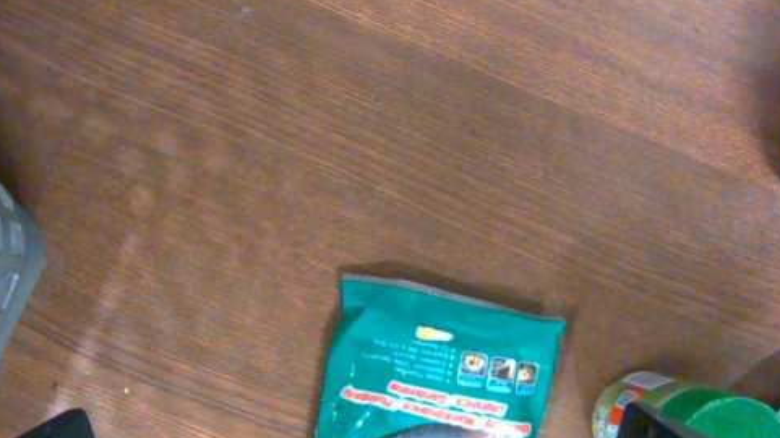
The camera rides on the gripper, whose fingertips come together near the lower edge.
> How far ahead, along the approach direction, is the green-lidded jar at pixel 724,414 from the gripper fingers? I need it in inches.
4.9 inches
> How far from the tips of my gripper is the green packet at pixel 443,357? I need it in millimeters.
224 millimeters
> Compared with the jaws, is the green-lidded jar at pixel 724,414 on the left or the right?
right
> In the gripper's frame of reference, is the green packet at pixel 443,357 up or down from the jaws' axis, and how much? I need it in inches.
4.8 inches down
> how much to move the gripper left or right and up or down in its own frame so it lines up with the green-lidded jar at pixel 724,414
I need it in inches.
7.1 inches to the right, then 4.4 inches down
